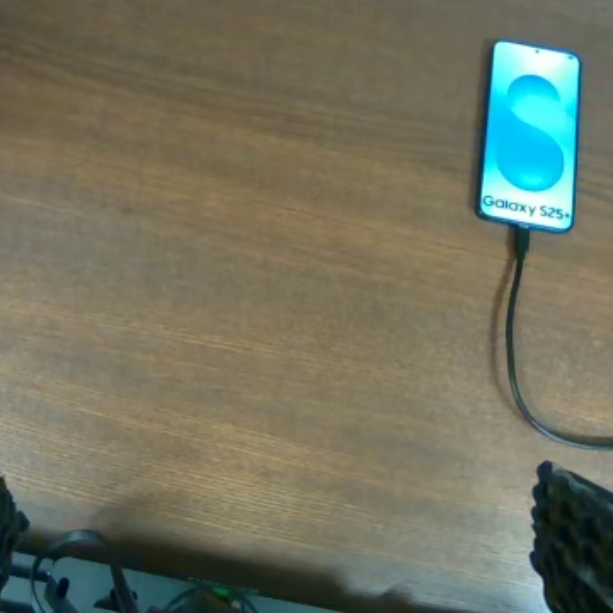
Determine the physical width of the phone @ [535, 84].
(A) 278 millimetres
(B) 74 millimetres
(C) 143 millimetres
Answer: B
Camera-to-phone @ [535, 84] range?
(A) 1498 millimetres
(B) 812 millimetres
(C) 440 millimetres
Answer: C
